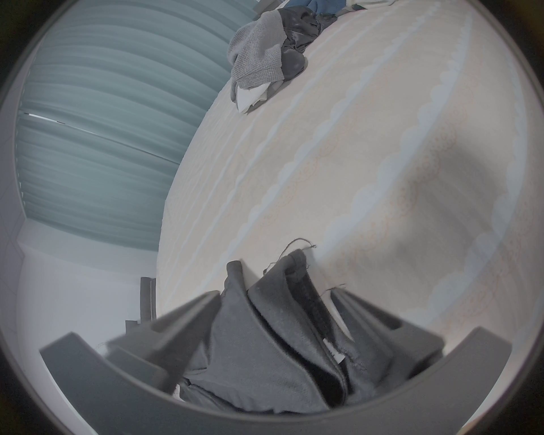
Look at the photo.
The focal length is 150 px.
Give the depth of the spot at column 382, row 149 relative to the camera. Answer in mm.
Approx. 85mm.

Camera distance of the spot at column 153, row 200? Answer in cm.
Approx. 153.2cm.

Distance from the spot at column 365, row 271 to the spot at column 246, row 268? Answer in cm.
Approx. 12.0cm.

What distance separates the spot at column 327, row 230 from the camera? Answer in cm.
Approx. 10.6cm.

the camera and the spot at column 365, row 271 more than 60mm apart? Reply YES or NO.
YES.

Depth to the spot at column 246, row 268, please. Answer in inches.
Approx. 6.2in.

